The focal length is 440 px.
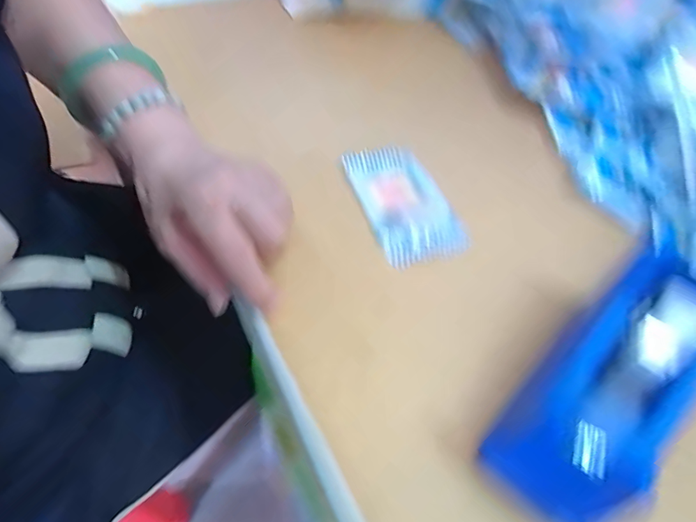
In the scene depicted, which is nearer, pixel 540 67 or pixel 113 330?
pixel 113 330

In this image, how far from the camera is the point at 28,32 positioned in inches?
12.07

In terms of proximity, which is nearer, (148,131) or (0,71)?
(0,71)

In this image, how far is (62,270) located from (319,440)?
8.33 inches

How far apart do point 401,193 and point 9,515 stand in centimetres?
34.1

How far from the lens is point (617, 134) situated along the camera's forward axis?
15.69 inches

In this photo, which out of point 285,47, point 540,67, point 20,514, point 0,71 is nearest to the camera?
point 0,71

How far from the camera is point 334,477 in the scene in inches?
8.92

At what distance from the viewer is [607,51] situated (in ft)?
1.360

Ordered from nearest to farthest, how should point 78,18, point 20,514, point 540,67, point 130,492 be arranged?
1. point 20,514
2. point 78,18
3. point 130,492
4. point 540,67

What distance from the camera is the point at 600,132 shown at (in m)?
0.403

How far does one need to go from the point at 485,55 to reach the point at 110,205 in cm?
50.0

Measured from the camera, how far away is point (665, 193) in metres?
0.366

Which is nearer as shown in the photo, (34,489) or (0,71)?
(0,71)

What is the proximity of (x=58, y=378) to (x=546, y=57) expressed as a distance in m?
0.500

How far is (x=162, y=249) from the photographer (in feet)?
0.934

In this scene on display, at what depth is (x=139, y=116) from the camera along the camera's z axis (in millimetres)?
304

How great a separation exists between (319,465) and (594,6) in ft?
1.600

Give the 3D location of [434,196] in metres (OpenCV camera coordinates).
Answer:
(0.068, -0.051, 0.358)

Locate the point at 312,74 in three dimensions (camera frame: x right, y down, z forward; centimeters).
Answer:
(-5.5, -27.6, 65.8)

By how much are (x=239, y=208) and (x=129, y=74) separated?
154 millimetres

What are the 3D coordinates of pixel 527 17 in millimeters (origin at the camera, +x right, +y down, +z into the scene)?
(180, -246, 460)

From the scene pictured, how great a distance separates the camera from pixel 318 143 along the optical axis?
27.04 inches
